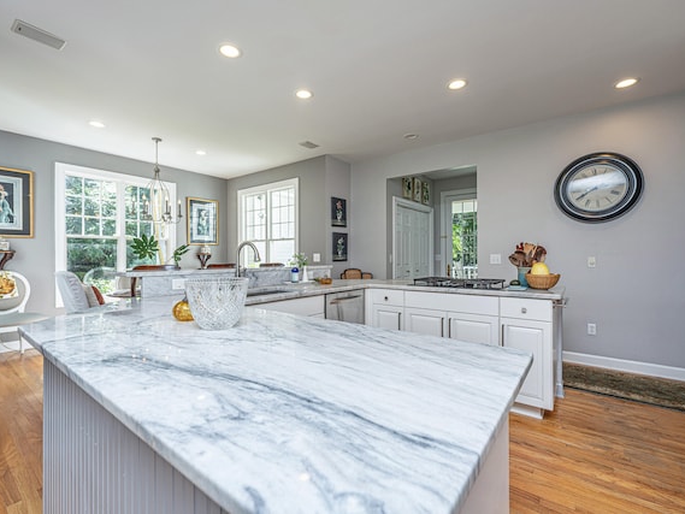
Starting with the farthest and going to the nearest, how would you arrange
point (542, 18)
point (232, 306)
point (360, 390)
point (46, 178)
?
point (46, 178), point (542, 18), point (232, 306), point (360, 390)

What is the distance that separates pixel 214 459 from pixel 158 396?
258 millimetres

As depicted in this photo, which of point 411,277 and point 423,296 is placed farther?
point 411,277

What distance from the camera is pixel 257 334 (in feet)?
3.60

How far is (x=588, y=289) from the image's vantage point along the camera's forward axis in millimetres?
3547

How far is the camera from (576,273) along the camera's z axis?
11.8 ft

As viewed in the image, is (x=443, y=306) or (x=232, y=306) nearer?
(x=232, y=306)

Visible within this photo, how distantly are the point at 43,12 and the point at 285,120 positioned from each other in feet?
6.59

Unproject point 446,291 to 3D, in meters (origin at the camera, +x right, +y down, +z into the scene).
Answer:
(0.82, 0.28, 2.72)

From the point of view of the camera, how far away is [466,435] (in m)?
0.49

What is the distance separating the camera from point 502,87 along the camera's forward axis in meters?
2.97

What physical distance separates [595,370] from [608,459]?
174cm

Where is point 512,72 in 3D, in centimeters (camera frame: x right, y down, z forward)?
(135, -147, 275)

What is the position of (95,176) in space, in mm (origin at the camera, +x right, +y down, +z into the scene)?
(-3439, -1124, 4669)

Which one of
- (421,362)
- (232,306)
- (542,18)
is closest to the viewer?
(421,362)

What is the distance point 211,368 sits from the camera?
2.50 ft

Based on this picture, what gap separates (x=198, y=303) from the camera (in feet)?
3.68

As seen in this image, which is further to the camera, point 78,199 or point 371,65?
point 78,199

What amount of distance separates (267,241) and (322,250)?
4.13ft

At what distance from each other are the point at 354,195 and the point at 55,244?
13.3 feet

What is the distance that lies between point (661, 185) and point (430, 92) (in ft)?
7.59

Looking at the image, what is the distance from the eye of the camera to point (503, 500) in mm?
831

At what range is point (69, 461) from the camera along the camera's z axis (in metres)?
0.99
